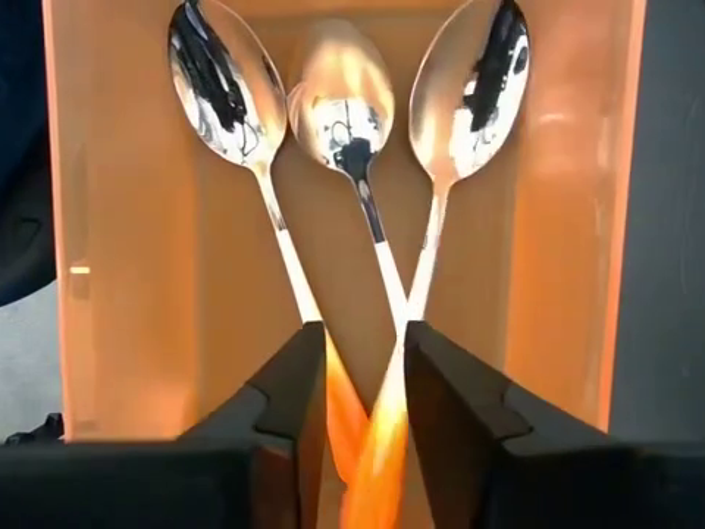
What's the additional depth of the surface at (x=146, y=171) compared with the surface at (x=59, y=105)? The depth of the surface at (x=146, y=171) exceeds that of the surface at (x=59, y=105) by 0.038 meters.
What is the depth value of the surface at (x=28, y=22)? Along the camera's viewing axis, the surface at (x=28, y=22) is 0.254 meters out.
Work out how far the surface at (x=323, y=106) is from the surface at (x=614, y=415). The Euclidean distance from the surface at (x=323, y=106) to the surface at (x=614, y=415) measures 0.138 meters.
